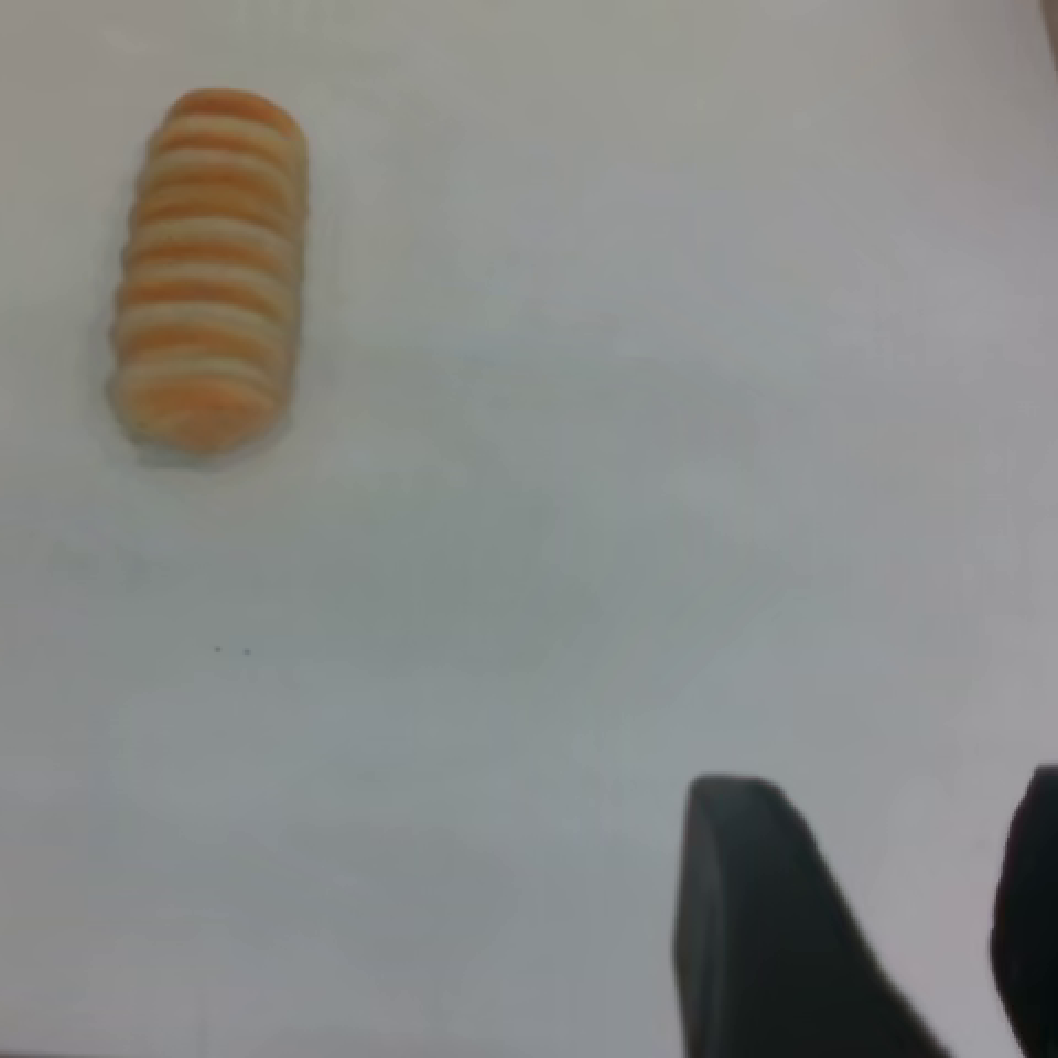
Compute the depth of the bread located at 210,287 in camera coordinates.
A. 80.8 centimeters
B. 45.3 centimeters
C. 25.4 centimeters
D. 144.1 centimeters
B
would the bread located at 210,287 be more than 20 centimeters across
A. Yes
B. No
B
